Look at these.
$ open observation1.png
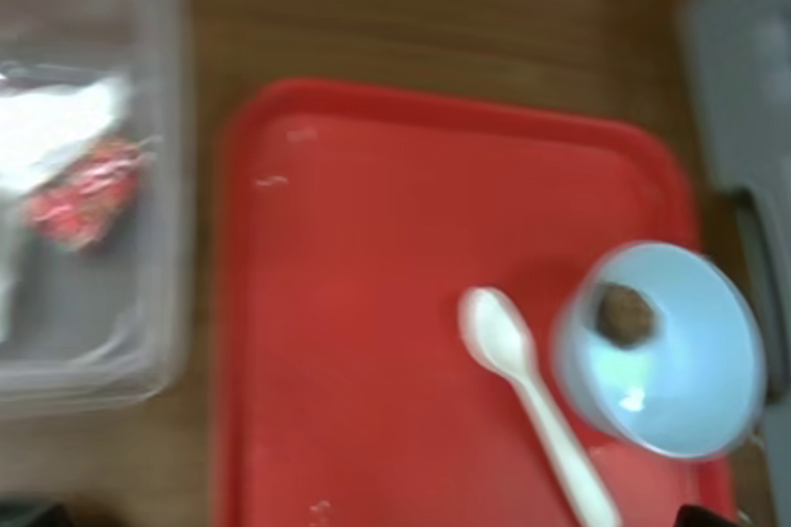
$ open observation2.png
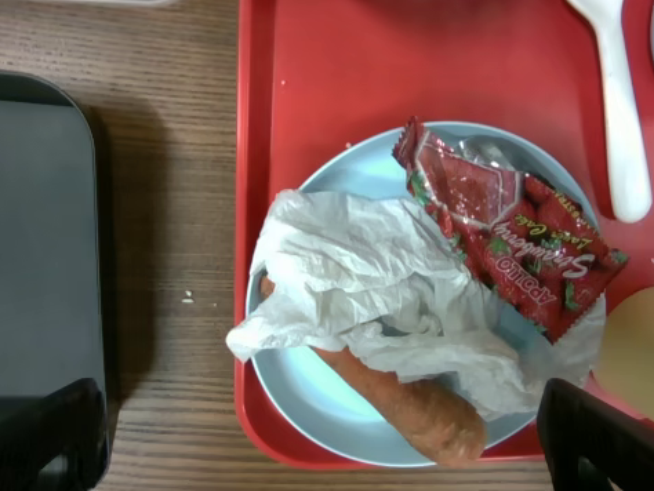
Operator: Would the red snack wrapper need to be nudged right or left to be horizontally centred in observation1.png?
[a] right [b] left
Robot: a
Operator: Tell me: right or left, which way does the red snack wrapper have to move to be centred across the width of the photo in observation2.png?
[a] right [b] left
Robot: b
